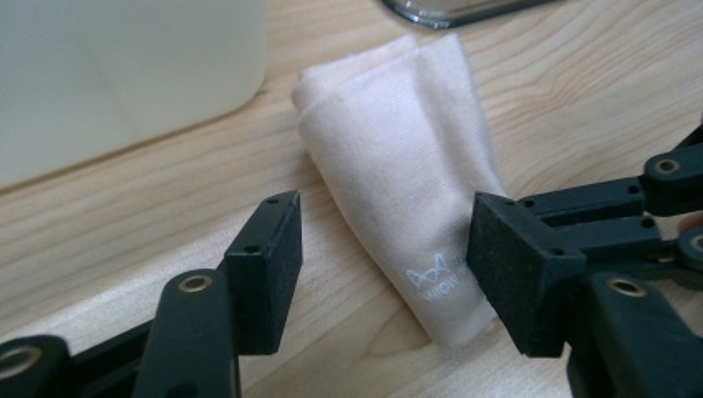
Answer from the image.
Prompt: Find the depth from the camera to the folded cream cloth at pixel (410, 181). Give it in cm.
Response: about 10.5 cm

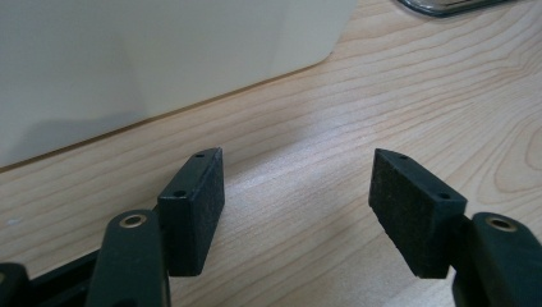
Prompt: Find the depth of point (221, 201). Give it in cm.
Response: about 10.7 cm

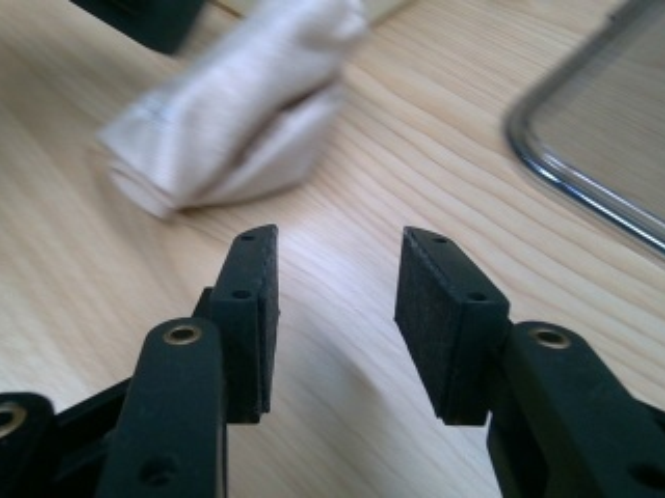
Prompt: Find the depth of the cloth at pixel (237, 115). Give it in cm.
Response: about 13.3 cm

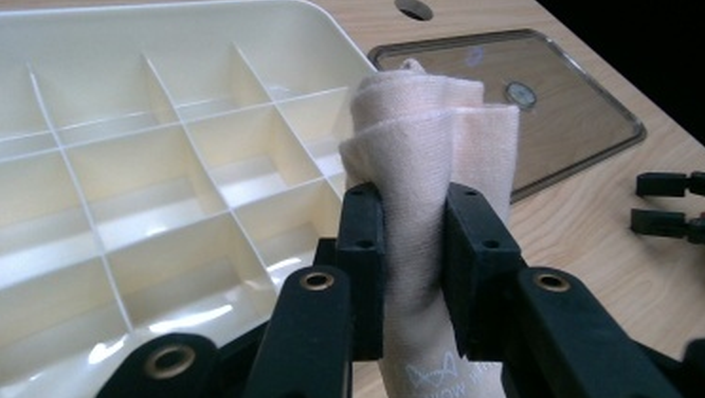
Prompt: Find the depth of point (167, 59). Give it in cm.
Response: about 26.9 cm

